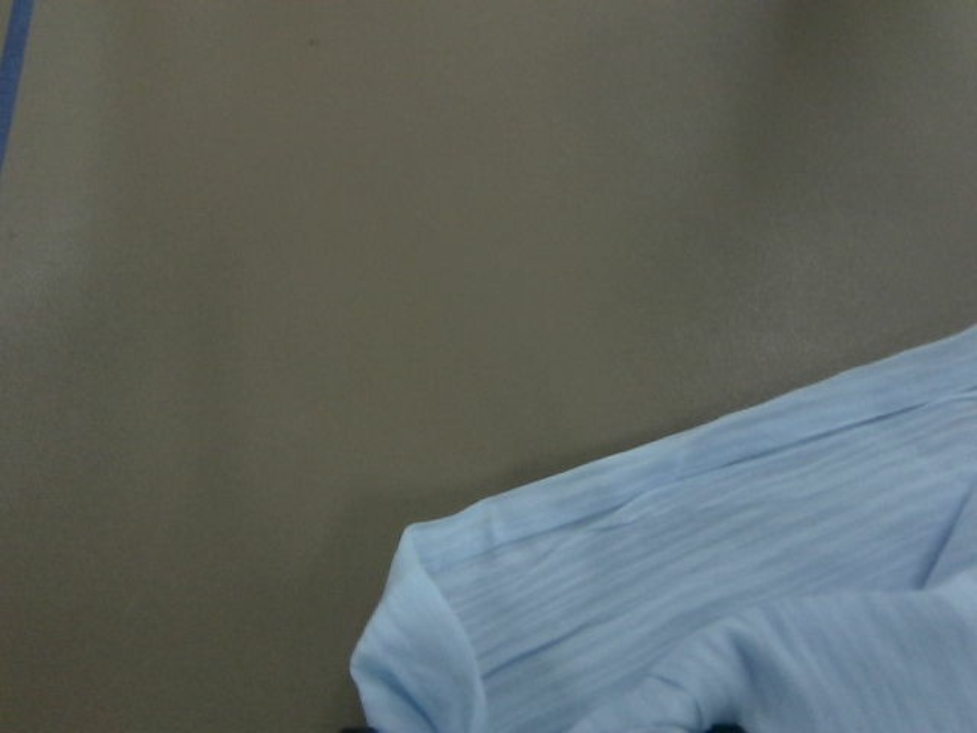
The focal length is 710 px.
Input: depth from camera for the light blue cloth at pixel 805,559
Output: 0.192 m
